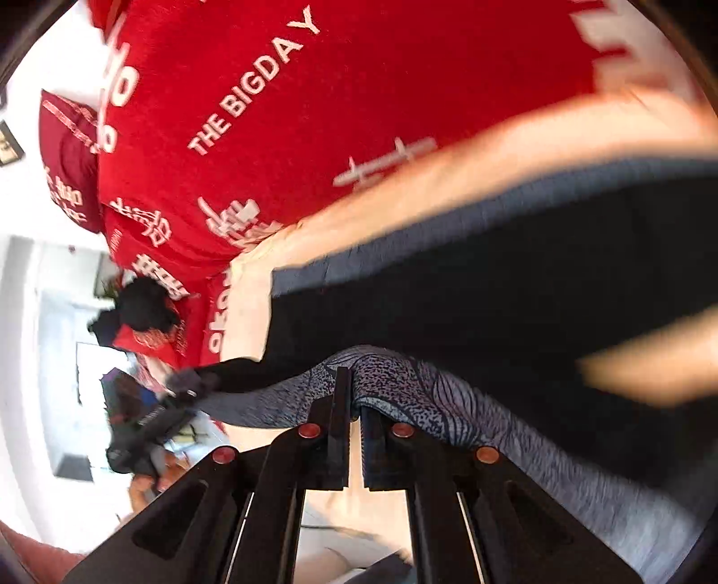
The camera's distance to the point at x=255, y=285 comes out to 59.8 centimeters.
Measured from the camera, the farther of the point at x=496, y=326 and the peach blanket at x=448, y=179 is the peach blanket at x=448, y=179.
Of the two, the point at x=253, y=255 and the point at x=376, y=71, the one nearest the camera is the point at x=376, y=71.
The z-distance from the camera to the point at x=332, y=400 is 10.5 centimeters.
The camera sees the point at x=381, y=165 at a depth of 32.4 centimeters.
